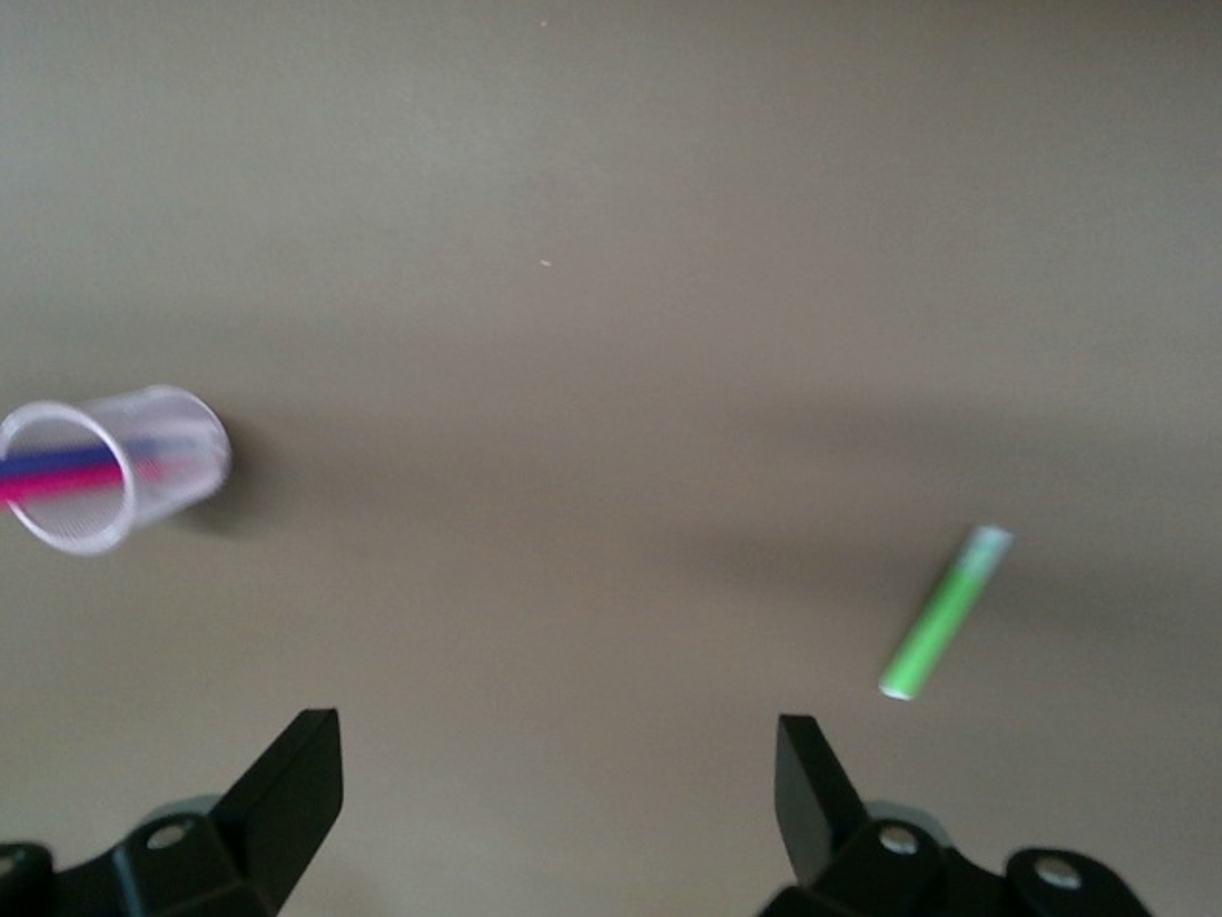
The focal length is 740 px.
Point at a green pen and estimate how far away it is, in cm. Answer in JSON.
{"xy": [961, 587], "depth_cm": 47.7}
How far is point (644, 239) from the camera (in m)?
0.457
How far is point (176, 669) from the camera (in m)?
0.582
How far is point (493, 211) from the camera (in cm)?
46.4
